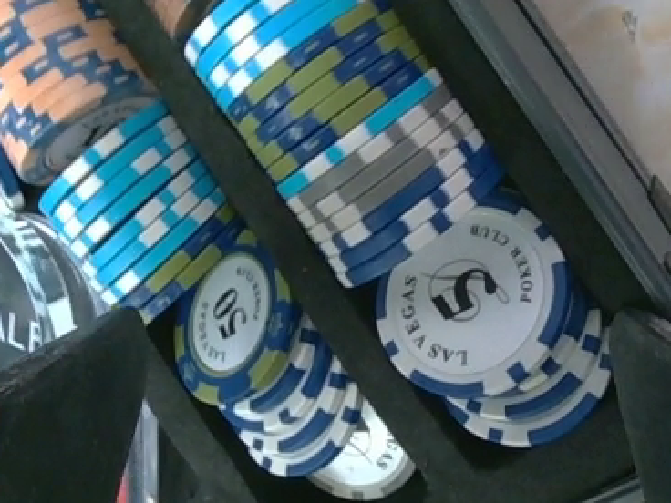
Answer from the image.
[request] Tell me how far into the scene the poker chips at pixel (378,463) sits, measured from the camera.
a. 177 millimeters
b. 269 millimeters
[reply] a
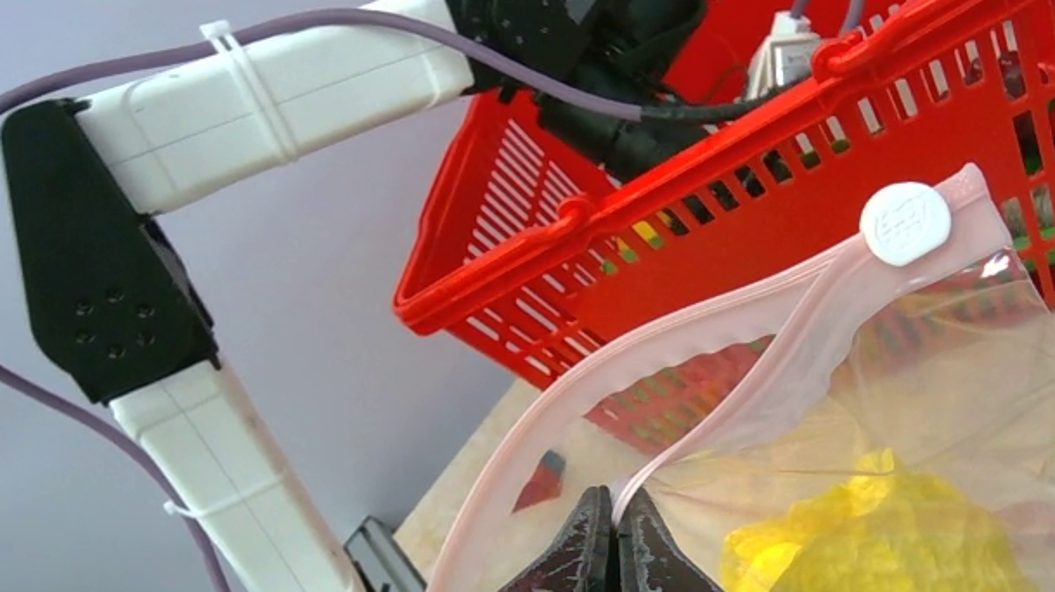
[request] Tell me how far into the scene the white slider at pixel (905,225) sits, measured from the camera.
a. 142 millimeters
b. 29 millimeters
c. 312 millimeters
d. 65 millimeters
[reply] a
